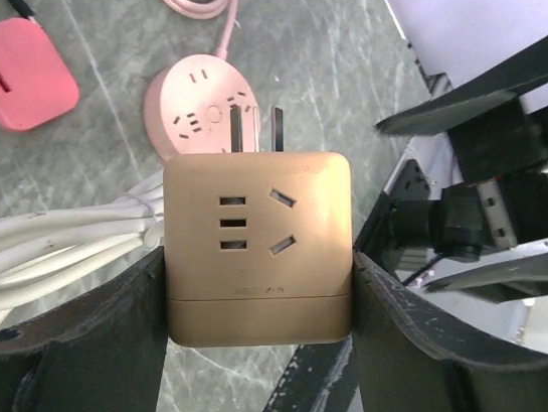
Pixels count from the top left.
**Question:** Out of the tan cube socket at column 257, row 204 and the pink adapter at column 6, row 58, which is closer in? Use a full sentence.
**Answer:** Measured from the camera, the closer of the tan cube socket at column 257, row 204 and the pink adapter at column 6, row 58 is the tan cube socket.

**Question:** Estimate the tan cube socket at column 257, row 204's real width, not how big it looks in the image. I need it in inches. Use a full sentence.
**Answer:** The tan cube socket at column 257, row 204 measures 2.1 in across.

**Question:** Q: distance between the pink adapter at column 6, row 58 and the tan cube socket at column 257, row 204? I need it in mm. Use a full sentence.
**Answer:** The straight-line distance between the pink adapter at column 6, row 58 and the tan cube socket at column 257, row 204 is 247 mm.

